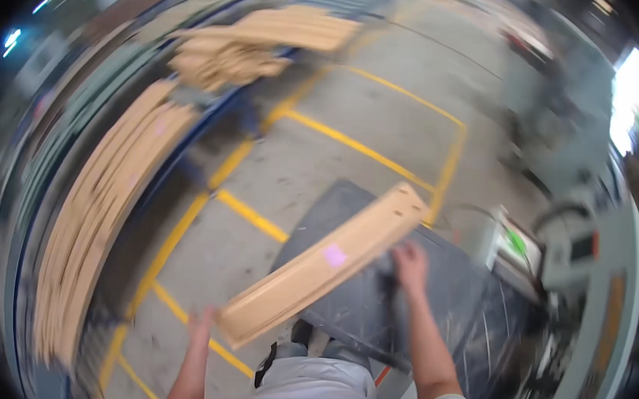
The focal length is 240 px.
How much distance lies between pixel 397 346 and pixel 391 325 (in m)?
0.063

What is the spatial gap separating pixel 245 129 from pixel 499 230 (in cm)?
163.6

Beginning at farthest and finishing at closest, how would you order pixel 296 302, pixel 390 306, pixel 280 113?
pixel 280 113 > pixel 390 306 > pixel 296 302

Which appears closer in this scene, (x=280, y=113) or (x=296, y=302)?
(x=296, y=302)

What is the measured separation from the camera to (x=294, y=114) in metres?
1.652

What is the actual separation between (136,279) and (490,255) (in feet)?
7.079

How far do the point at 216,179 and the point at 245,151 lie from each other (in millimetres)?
288

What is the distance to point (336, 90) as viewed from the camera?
1.591 m

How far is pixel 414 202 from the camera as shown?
0.624 meters

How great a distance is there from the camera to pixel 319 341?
1.138 m

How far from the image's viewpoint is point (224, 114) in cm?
147.0

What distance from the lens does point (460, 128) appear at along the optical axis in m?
1.474

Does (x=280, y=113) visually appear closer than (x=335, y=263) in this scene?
No

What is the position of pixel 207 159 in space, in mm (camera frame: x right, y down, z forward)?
(-820, -296, 1568)

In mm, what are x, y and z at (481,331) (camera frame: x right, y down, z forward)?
(496, 400, 503)

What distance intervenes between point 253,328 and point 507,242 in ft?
2.720

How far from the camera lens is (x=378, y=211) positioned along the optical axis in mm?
599

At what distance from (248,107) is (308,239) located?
1365 millimetres

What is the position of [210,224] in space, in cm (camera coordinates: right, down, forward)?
(-70.9, 15.7, 139.9)

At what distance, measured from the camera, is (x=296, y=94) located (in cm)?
161.5

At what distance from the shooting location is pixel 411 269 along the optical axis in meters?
0.458

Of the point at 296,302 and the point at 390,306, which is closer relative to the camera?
the point at 296,302

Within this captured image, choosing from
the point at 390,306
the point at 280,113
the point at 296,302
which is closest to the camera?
the point at 296,302
